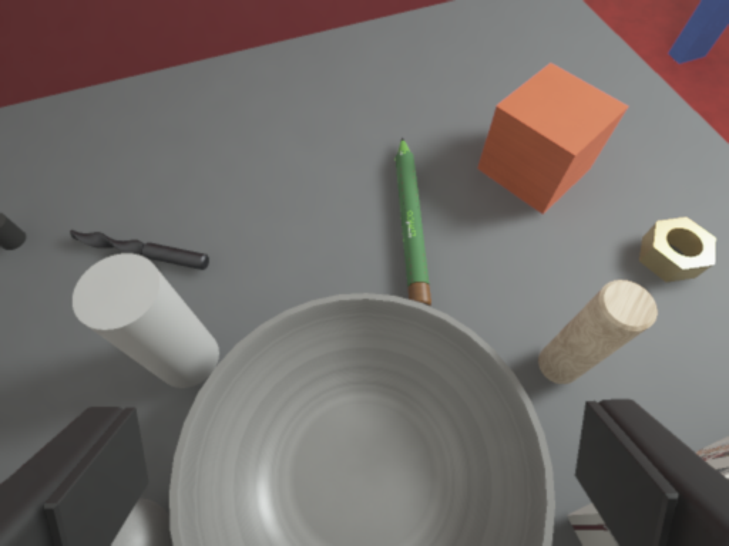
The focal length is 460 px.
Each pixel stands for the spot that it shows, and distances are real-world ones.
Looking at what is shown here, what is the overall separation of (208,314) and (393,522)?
0.146 meters

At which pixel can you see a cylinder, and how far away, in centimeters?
(145, 319), 17.8 centimeters

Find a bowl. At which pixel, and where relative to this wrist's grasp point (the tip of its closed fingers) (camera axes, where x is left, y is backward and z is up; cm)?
(362, 437), offset (0.1, -12.5, -4.4)

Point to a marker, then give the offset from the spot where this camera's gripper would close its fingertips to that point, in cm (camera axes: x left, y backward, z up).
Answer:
(412,228), offset (-2.9, -17.5, 6.4)

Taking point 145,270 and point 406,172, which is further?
point 406,172

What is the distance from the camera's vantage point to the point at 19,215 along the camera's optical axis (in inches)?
11.77

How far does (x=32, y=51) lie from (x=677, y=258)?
2.010ft

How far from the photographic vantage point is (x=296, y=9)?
548mm

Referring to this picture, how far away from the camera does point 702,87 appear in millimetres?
1557

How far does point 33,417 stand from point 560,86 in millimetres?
343

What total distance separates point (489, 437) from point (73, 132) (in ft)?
1.122

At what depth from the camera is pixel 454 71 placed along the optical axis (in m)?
0.363

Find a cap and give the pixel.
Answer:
(10, 233)

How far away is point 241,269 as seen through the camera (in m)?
0.278

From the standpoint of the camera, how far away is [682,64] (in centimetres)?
161.3

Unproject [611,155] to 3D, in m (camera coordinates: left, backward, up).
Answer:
(-0.170, -0.320, 0.081)

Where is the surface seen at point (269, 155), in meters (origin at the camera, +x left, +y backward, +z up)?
(0.066, -0.322, 0.082)

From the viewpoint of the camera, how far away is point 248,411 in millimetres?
218

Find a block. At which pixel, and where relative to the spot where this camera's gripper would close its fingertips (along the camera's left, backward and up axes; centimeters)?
(548, 135), offset (-10.2, -15.4, 11.3)

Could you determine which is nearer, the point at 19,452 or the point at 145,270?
the point at 145,270

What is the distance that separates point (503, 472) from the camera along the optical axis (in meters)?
0.202

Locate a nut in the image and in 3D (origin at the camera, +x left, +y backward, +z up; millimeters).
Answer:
[684,242], at (-191, -277, 18)

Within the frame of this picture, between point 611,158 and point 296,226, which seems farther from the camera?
point 611,158
